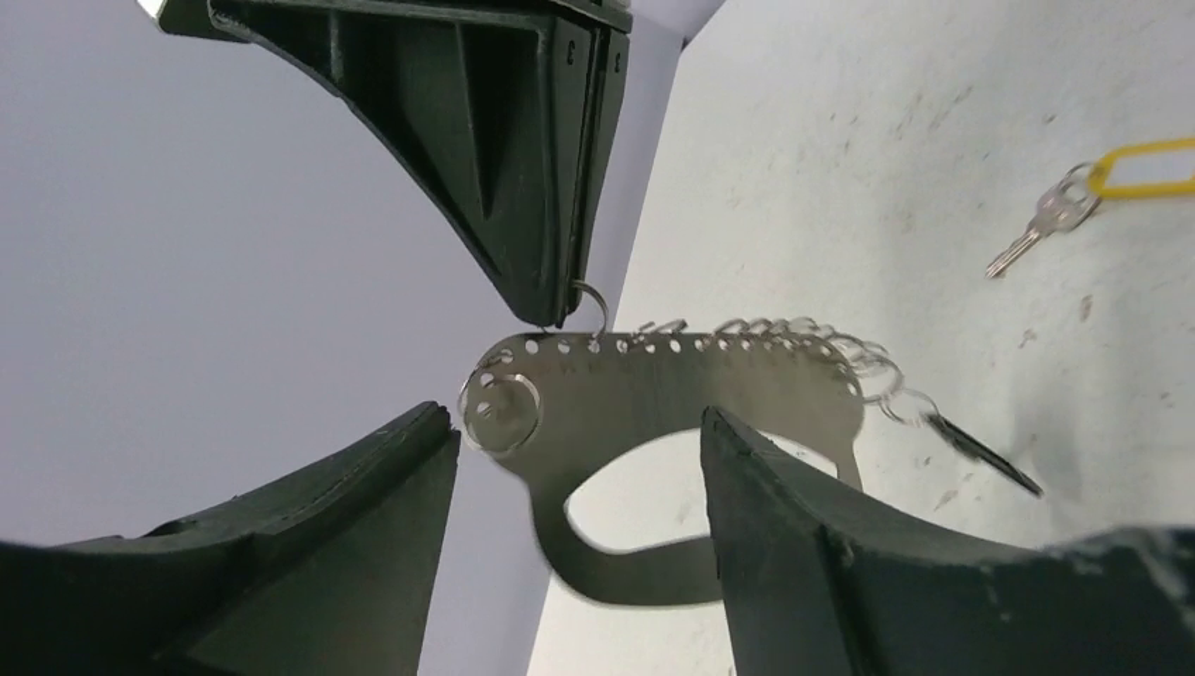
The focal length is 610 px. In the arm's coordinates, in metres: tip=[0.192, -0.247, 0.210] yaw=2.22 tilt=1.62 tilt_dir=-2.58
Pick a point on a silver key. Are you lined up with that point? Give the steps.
Silver key: at (1068, 203)
Going straight down, the gripper lands at: (1096, 580)
Offset right in the picture ≈ 0.072 m (as if seen from straight overhead; perspective puts the point's pixel left of the landing spot)
Offset up in the picture ≈ 0.139 m
Picture right, in the arm's axes = (cos(yaw), sin(yaw)) = (cos(2.22), sin(2.22)) = (-0.605, 0.797)
Picture up, in the arm's axes = (-sin(yaw), cos(yaw)) = (-0.797, -0.605)
Move = offset right × picture right + offset up × picture up = 0.072 × (-0.605, 0.797) + 0.139 × (-0.797, -0.605) = (-0.154, -0.027) m
New position = tip + move = (0.192, -0.247) + (-0.154, -0.027) = (0.038, -0.274) m
Distance to move = √((-0.154)² + (-0.027)²) = 0.156 m
Lined up (within 0.02 m)? 0.156 ≥ 0.02, so no
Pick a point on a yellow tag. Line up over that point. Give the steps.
Yellow tag: at (1147, 169)
Going straight down, the gripper lands at: (1096, 580)
Offset right in the picture ≈ 0.098 m
Offset up in the picture ≈ 0.125 m
Picture right, in the arm's axes = (cos(yaw), sin(yaw)) = (cos(2.22), sin(2.22)) = (-0.605, 0.797)
Picture up, in the arm's axes = (-sin(yaw), cos(yaw)) = (-0.797, -0.605)
Move = offset right × picture right + offset up × picture up = 0.098 × (-0.605, 0.797) + 0.125 × (-0.797, -0.605) = (-0.159, 0.002) m
New position = tip + move = (0.192, -0.247) + (-0.159, 0.002) = (0.033, -0.245) m
Distance to move = √((-0.159)² + 0.002²) = 0.159 m
Lined up already (within 0.02 m)? 0.159 ≥ 0.02, so no
